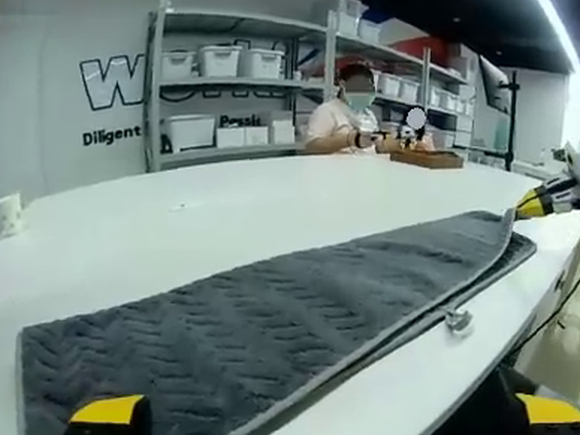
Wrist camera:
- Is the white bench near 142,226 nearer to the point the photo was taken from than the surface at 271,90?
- yes
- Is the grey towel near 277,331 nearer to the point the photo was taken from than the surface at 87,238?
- yes
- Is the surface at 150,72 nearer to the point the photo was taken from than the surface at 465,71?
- yes
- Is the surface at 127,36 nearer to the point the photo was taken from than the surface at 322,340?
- no
